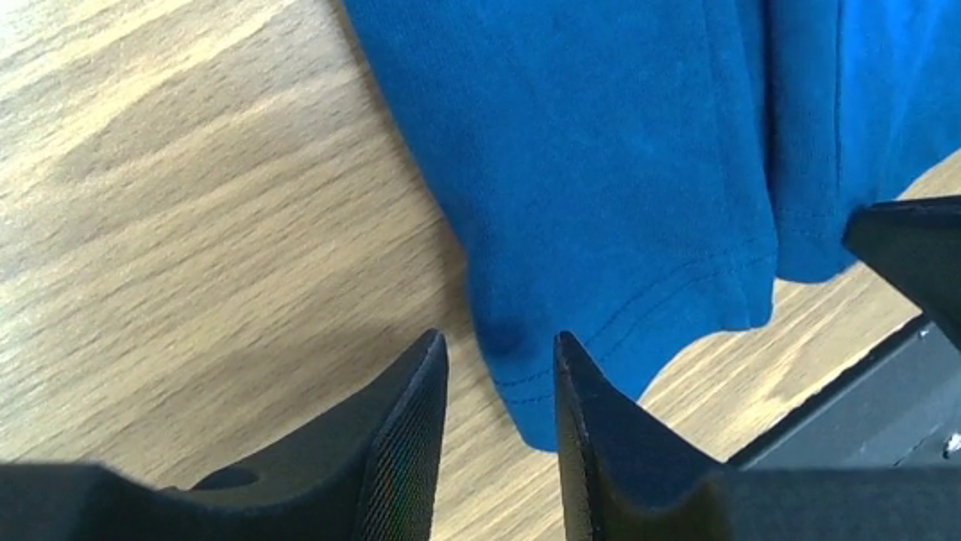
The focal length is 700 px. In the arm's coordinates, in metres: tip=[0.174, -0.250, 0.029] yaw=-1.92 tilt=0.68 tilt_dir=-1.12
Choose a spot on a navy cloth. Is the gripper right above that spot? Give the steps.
Navy cloth: at (661, 43)
Spot straight below the gripper: (474, 324)
Offset right in the image: about 0.046 m
Offset up in the image: about 0.058 m
Image right, in the arm's axes = (cos(yaw), sin(yaw)) = (cos(-1.92), sin(-1.92)) = (-0.342, -0.940)
Image up, in the arm's axes = (-sin(yaw), cos(yaw)) = (0.940, -0.342)
Move = offset right * image right + offset up * image up = 0.046 * (-0.342, -0.940) + 0.058 * (0.940, -0.342) = (0.039, -0.063) m
New position = tip + move = (0.174, -0.250) + (0.039, -0.063) = (0.213, -0.313) m
Distance to move = sqrt(0.039^2 + (-0.063)^2) = 0.074 m
Lined up (within 0.02 m)? 0.074 >= 0.02, so no
